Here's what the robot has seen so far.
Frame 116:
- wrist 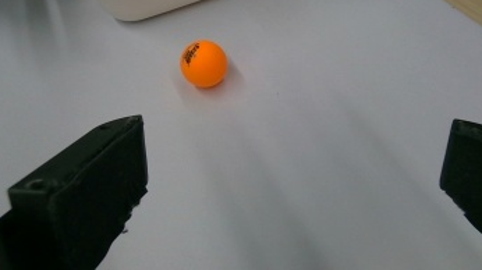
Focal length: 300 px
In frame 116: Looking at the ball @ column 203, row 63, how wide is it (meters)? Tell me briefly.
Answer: To fit around the ball @ column 203, row 63, the fingers should spread 0.039 m.
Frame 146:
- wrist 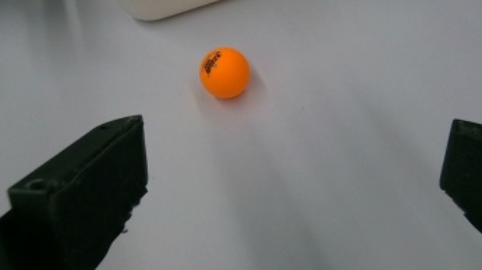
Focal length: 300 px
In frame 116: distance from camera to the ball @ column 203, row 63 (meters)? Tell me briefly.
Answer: The ball @ column 203, row 63 appears at a camera distance of 0.248 m.
